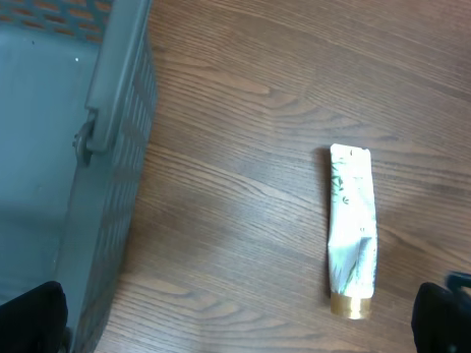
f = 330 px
> If the tube were pushed sideways toward the image's middle, would it go left or right?
a) left
b) right
a
> Rejecting the object shown higher in the frame, which of the gold cap at 351,308 or the tube would be chosen?
a) the tube
b) the gold cap
b
> Sorting the gold cap at 351,308 and the tube by pixel row counted from the top, largest first, which ends up first in the list: the gold cap at 351,308 or the tube?
a) the tube
b) the gold cap
b
